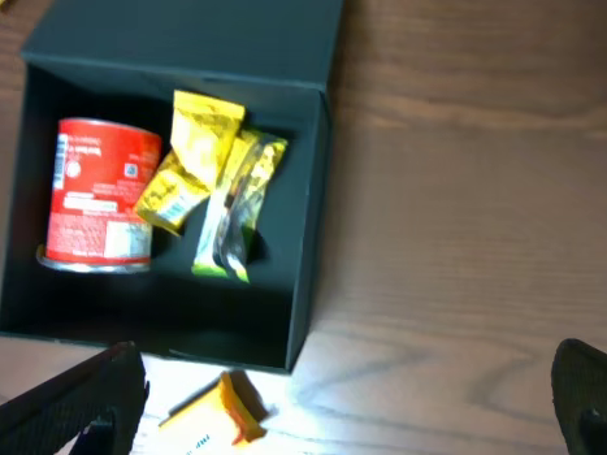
To line the gripper up with the can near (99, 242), it needs to move 16.2 centimeters left.
The gap from the gripper tips to the yellow wrapper near (208, 117) is around 25.0 centimeters.
For the fingers to line up with the yellow-green snack packet near (234, 206), the hand should shift 7.9 centimeters left.
In this image, the depth of the yellow-green snack packet near (234, 206) is roughly 30.6 centimeters.
